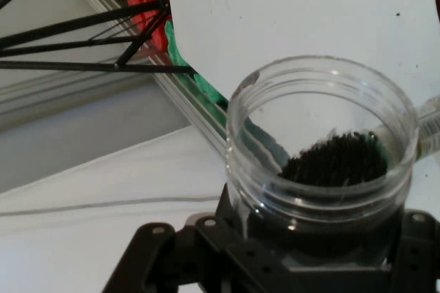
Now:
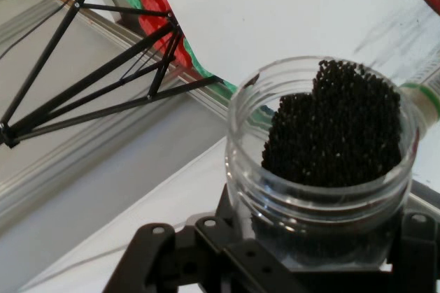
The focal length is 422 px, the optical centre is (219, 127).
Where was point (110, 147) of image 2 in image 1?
[56, 105]
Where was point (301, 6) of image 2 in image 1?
[306, 21]
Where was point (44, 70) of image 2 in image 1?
[8, 7]
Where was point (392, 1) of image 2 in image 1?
[399, 41]
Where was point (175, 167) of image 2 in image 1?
[120, 145]
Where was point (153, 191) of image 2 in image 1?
[89, 162]
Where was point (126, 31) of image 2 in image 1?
out of view
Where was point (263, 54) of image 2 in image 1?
[248, 57]
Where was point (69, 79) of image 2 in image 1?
[32, 24]
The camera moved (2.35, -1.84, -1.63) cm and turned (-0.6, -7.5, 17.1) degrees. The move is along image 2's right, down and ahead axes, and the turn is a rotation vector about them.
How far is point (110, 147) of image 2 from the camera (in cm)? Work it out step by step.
Match in image 1: (56, 105)
Lens distortion: small
Corrected for the turn = (56, 105) rotated by (0.6, 7.5, -17.1) degrees = (116, 141)
Disparity in x = 116 - 110 = 6 px, too small to triangulate
Estimated depth ≈ 109.6 cm
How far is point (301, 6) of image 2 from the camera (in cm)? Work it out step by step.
Match in image 1: (306, 21)
Lens distortion: small
Corrected for the turn = (306, 21) rotated by (0.6, 7.5, -17.1) degrees = (327, -17)
Disparity in x = 327 - 301 = 26 px
Pixels from centre = 327 - 219 = 108 px
Depth = (focal length × move right - pixels from centre × move ahead) / disparity = (422 × 2.35 - 108 × (-1.63)) / 26 = (991.7 - (-176.04)) / 26 = 1167.74 / 26 = 44.9 cm
